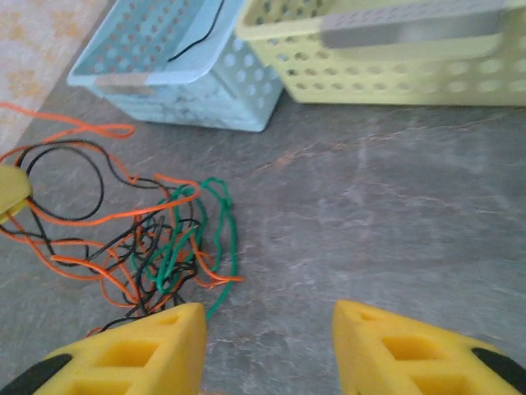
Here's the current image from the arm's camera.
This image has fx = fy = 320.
Depth-wise, along the approach, the yellow-green basket @ (475, 69) lies in front of the fingers by 10.9 cm.
Depth-wise, along the approach, the pale blue basket @ (218, 85) lies in front of the fingers by 16.0 cm.
To bring the tool in line with the pale blue basket @ (218, 85), nudge it left.
